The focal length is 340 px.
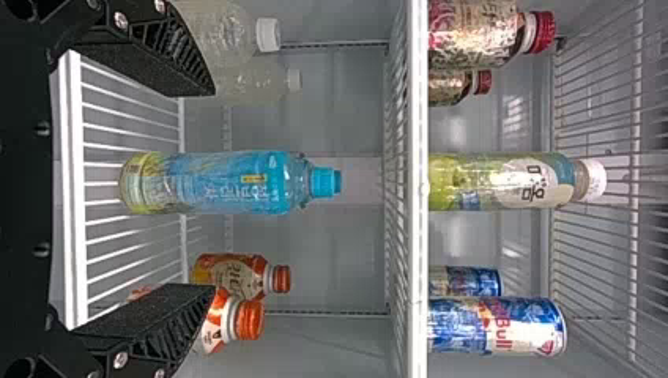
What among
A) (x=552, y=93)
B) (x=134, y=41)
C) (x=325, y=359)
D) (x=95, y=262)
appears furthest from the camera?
(x=552, y=93)

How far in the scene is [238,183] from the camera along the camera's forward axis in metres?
0.323

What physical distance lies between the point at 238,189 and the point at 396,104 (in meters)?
0.254

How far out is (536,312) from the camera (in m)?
0.312

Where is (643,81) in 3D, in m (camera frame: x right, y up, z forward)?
(0.360, 0.126, 0.402)

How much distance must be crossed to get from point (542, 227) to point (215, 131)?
0.601 m

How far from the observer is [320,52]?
60.1 centimetres

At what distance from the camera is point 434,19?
1.000 feet

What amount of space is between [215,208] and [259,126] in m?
0.315

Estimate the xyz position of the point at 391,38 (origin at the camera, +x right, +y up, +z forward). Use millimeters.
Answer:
(78, 224, 512)

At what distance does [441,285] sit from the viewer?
1.460 ft

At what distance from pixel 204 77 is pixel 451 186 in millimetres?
230

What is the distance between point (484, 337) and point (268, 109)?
0.493 metres

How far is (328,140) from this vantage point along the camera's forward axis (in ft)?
2.027

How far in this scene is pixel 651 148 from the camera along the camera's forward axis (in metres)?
0.440

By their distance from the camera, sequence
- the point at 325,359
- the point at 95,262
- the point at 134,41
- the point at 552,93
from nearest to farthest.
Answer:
the point at 134,41, the point at 95,262, the point at 325,359, the point at 552,93

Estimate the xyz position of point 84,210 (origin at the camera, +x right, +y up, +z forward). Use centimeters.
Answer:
(-21.9, -2.0, 29.1)

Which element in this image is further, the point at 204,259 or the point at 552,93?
the point at 552,93

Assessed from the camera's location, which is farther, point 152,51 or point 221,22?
point 221,22

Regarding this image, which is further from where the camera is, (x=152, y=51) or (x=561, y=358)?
(x=561, y=358)

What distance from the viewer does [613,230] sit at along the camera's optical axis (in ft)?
1.697

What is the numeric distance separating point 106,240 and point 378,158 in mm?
418

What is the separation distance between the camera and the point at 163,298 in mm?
155
